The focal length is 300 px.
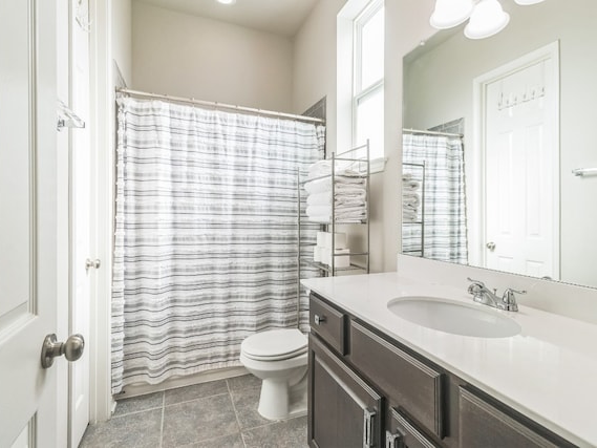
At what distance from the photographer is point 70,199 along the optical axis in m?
1.30

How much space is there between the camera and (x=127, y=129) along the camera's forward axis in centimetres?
195

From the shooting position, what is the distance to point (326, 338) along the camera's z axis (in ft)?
4.05

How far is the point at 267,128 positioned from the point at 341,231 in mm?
955

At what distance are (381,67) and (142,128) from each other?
160 cm

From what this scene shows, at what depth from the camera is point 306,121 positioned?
8.02 ft

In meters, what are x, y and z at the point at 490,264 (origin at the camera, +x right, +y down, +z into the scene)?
(0.75, 0.16, 1.16)

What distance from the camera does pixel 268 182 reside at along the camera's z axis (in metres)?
2.32

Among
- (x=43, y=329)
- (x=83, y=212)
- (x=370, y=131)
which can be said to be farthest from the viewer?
(x=370, y=131)

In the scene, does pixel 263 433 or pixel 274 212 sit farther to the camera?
pixel 274 212

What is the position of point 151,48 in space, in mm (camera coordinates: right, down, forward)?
(-1245, -1492, 2651)

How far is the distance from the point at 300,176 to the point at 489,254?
1.54 meters

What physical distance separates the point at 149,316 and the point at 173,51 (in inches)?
87.5

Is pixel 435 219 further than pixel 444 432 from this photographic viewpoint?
Yes

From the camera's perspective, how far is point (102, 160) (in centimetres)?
175

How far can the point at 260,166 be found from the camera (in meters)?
2.30

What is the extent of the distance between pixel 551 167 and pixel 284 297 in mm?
1852

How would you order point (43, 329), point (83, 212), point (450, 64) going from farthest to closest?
point (83, 212)
point (450, 64)
point (43, 329)

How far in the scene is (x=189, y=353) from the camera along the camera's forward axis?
7.07 ft

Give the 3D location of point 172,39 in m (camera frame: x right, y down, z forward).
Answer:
(-1.09, -1.61, 2.70)

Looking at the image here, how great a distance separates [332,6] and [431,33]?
1.16m

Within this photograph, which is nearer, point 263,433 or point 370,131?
point 263,433

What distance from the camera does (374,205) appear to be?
6.12 feet
